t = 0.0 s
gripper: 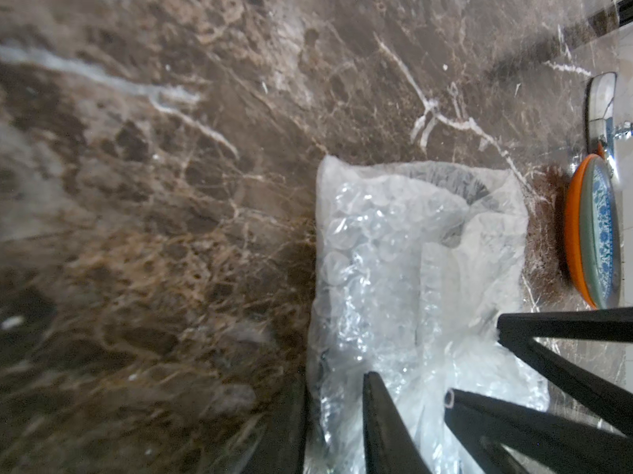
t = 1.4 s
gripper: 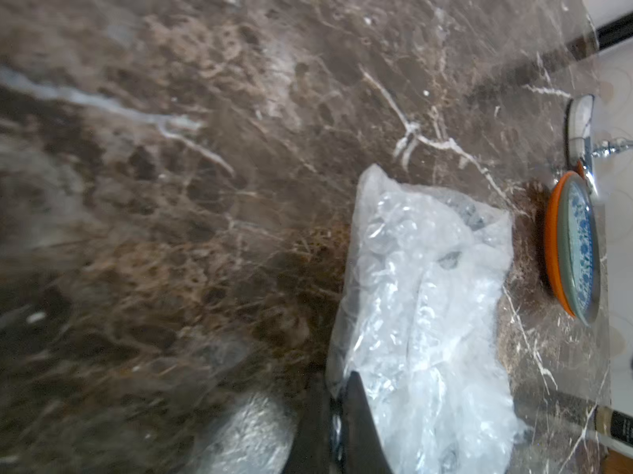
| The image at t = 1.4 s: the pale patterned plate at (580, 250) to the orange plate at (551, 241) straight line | 0.124 m |
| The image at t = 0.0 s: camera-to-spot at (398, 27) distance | 0.132 m |
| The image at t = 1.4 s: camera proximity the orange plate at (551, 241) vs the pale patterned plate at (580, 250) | the orange plate |
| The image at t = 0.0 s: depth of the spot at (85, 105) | 0.070 m |
